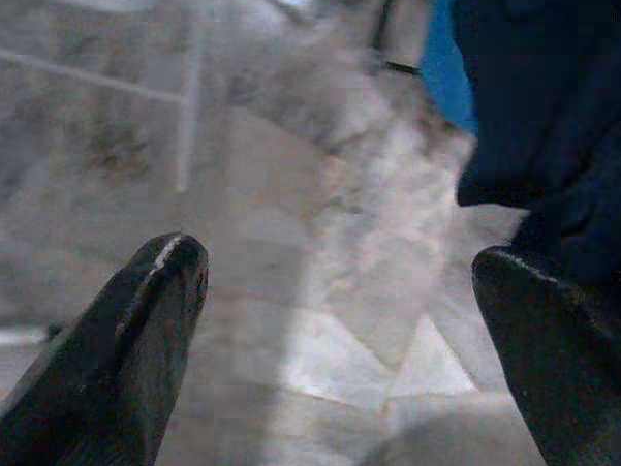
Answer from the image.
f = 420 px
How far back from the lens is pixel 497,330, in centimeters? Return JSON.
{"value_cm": 9.1}
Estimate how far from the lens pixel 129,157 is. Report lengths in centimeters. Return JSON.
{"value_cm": 87.2}
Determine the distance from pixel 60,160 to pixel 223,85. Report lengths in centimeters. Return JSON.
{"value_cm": 40.6}
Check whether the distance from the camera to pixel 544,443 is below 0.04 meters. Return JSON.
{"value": false}
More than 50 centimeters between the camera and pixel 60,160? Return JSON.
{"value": true}
